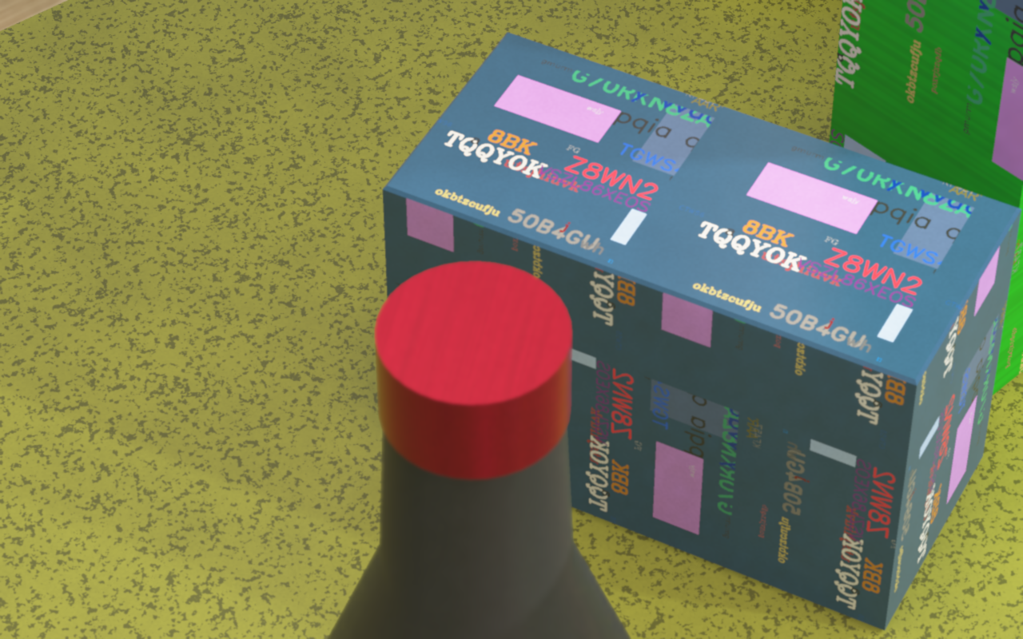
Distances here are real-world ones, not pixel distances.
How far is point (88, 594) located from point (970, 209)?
22.2 centimetres

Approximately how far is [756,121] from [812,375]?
0.235 feet

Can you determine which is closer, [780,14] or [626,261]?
[626,261]

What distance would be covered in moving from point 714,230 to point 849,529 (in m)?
0.074

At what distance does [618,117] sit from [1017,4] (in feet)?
0.310

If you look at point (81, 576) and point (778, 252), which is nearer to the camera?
point (778, 252)

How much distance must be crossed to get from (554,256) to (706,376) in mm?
43

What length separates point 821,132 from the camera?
85.8 centimetres

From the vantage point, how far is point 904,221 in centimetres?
71.4

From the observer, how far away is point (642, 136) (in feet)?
2.404

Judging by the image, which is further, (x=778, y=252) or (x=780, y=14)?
(x=780, y=14)

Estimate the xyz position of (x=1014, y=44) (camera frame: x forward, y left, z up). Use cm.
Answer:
(71.5, -11.2, 6.1)

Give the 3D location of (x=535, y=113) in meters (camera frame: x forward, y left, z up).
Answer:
(0.739, -0.005, 0.047)

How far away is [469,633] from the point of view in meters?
0.517

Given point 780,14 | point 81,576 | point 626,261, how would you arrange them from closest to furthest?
1. point 626,261
2. point 81,576
3. point 780,14

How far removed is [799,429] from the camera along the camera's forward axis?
27.88 inches

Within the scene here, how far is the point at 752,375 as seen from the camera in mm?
704

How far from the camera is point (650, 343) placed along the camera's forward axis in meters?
0.713

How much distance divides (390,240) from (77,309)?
116 mm

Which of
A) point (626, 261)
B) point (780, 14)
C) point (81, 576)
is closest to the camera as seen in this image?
point (626, 261)

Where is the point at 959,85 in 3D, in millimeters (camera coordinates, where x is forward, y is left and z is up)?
(737, -102, 54)

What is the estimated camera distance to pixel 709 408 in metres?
0.718

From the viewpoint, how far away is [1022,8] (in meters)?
0.707
